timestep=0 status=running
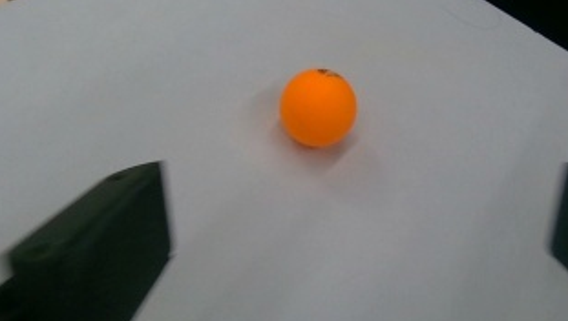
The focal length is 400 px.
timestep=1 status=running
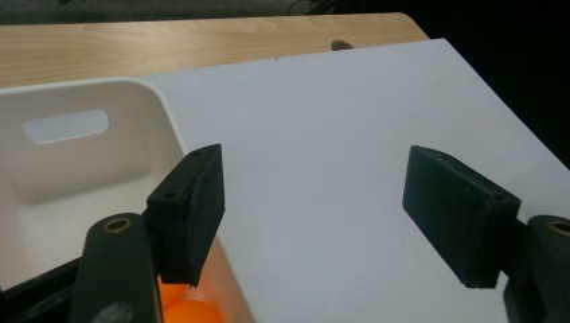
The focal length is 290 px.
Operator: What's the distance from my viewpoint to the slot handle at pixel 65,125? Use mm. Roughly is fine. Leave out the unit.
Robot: 236
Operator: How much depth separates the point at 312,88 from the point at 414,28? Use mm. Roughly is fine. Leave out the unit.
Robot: 234
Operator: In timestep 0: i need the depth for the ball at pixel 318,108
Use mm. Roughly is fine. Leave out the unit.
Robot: 193
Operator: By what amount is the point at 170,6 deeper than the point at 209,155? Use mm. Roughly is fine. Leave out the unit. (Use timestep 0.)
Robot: 54
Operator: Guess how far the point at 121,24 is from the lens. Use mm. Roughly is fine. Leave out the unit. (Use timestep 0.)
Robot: 241
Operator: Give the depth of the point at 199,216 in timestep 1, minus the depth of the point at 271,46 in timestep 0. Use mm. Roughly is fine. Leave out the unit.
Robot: -174
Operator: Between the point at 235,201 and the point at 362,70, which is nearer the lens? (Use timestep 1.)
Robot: point at 235,201
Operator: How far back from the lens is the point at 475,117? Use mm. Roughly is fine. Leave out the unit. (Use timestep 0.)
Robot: 251
